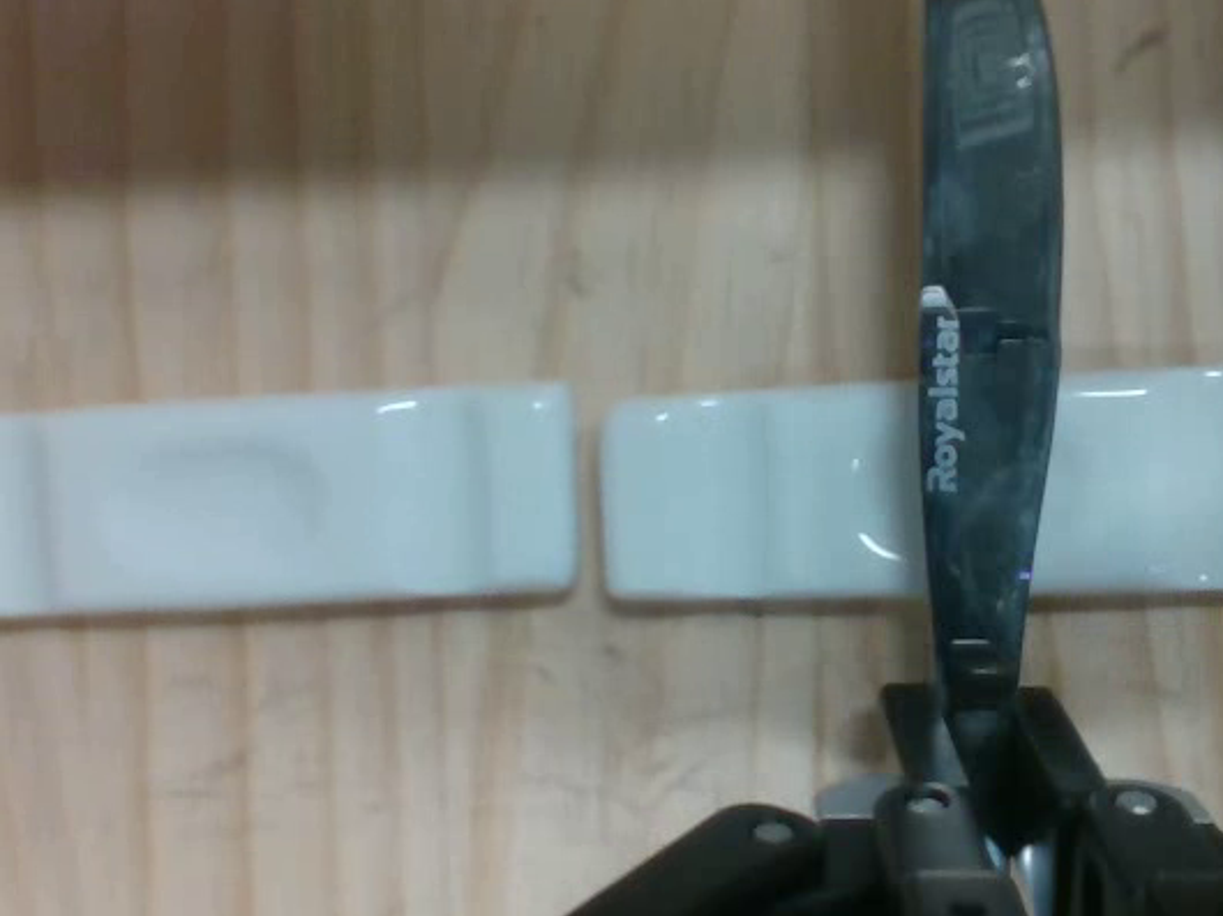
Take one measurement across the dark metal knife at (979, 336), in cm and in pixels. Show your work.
Real size ≈ 1.8 cm
Edges: (919, 335), (1057, 338)
Apparent size = √((1057 − 919)² + (338 − 335)²) = 138 px
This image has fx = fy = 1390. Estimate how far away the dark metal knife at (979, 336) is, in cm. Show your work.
Depth = focal length × real size ÷ apparent size = 1390 × 1.8 ÷ 138 = 18.1 cm
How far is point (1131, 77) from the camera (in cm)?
22.4
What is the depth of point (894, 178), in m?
0.229
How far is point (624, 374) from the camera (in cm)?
23.6
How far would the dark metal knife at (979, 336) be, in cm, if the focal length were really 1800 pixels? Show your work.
Depth = focal length × real size ÷ apparent size = 1800 × 1.8 ÷ 138 = 23.5 cm
